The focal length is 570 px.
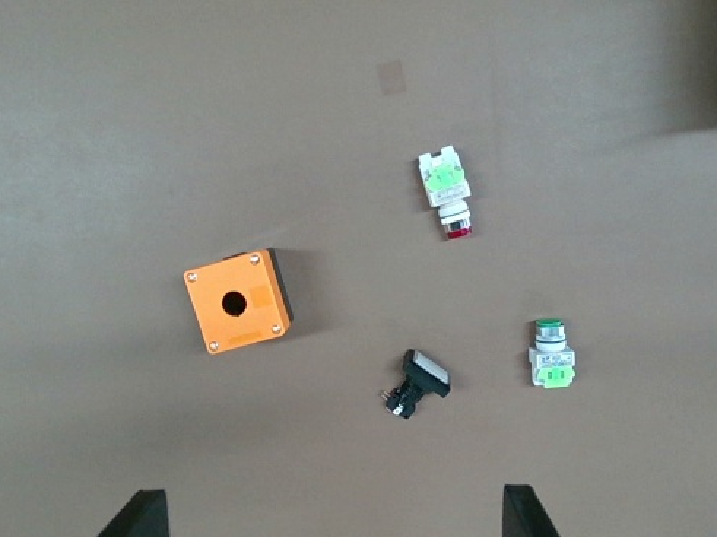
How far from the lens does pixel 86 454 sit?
58.0cm

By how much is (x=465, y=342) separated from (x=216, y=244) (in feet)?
0.859

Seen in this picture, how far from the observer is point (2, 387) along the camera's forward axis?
574 millimetres

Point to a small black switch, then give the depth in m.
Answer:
(415, 384), 0.546 m

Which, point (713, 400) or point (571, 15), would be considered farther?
point (713, 400)

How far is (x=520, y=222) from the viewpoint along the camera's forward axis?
546 millimetres

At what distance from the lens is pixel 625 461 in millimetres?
570

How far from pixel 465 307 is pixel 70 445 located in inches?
16.75

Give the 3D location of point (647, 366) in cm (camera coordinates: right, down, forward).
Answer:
(29.3, 10.0, 55.8)

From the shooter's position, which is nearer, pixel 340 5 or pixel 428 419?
pixel 340 5

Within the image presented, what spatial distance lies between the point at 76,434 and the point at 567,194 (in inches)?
21.52

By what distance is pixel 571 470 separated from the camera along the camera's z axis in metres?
0.572

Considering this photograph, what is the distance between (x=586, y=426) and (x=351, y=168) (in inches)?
13.90

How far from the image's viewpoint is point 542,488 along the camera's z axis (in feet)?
1.885

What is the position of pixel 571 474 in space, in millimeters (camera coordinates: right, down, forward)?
(222, 215, 572)

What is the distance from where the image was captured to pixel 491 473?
57.4cm

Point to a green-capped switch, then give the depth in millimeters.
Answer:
(546,353), 534 millimeters

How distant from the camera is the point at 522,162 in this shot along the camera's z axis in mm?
540

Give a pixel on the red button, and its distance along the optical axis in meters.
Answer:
[447,193], 0.519 meters
